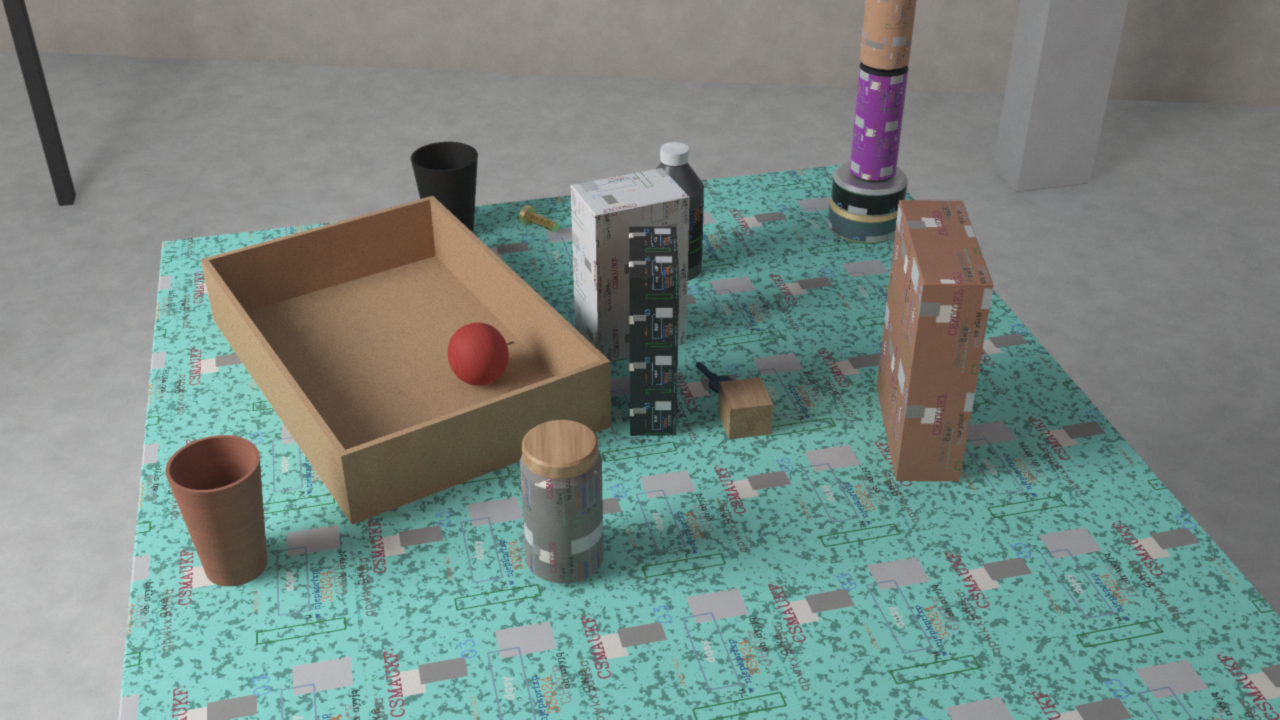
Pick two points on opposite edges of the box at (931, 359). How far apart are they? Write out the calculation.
Real size ≈ 25.0 cm
Endpoints: (917, 480), (951, 200)
Apparent size = √((951 - 917)² + (480 - 200)²) = 282 px
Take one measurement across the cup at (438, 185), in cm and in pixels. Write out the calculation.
Real size ≈ 6.5 cm
Endpoints: (417, 184), (475, 188)
Apparent size = √((475 - 417)² + (188 - 184)²) = 58 px
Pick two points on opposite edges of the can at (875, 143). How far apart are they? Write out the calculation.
Real size ≈ 12.8 cm
Endpoints: (872, 182), (883, 72)
Apparent size = √((883 - 872)² + (182 - 72)²) = 111 px
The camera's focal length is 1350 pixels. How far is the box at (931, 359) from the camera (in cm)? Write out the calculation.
Depth = focal length × real size / apparent size = 1350 × 25.0 / 282 = 119.7 cm
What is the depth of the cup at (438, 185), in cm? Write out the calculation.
Depth = focal length × real size / apparent size = 1350 × 6.5 / 58 = 151.3 cm
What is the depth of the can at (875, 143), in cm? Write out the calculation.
Depth = focal length × real size / apparent size = 1350 × 12.8 / 111 = 155.7 cm
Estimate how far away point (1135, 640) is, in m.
1.049
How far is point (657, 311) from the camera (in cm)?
118.3
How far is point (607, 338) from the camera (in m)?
1.344
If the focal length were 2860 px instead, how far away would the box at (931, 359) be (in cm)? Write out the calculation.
Depth = focal length × real size / apparent size = 2860 × 25.0 / 282 = 253.5 cm
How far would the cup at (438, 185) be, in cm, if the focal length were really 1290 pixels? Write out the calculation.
Depth = focal length × real size / apparent size = 1290 × 6.5 / 58 = 144.6 cm
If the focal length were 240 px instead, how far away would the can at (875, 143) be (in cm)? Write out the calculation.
Depth = focal length × real size / apparent size = 240 × 12.8 / 111 = 27.7 cm
